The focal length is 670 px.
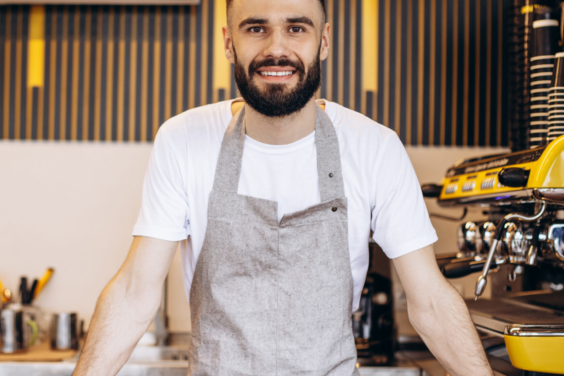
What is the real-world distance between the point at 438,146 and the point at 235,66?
133cm

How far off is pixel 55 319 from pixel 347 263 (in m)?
1.19

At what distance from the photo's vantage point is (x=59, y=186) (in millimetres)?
2383

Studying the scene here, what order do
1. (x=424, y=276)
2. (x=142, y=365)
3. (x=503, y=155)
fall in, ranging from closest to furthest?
(x=424, y=276) → (x=503, y=155) → (x=142, y=365)

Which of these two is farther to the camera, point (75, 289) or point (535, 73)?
point (75, 289)

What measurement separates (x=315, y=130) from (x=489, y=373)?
586 millimetres

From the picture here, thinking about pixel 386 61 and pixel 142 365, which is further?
pixel 386 61

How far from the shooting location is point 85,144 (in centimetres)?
240

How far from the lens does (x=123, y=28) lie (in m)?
2.43

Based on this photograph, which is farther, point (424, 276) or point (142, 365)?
point (142, 365)

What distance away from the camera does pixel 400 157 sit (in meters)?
1.41

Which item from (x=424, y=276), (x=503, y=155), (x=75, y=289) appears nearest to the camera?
(x=424, y=276)

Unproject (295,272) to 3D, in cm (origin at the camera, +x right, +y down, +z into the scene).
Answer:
(3, 17, 135)

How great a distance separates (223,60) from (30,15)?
2.38ft

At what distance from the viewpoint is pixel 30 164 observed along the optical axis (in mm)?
2385

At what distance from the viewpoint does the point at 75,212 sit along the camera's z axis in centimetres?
238

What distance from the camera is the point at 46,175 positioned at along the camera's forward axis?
239cm

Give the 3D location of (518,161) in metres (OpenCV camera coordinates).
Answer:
(0.48, -0.05, 1.38)

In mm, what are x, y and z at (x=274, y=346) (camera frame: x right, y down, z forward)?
(-16, 317, 1320)

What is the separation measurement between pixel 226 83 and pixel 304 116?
3.65 ft

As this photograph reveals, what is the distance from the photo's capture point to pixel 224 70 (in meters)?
2.44

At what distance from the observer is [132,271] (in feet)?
4.15

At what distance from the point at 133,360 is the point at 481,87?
1.56 meters
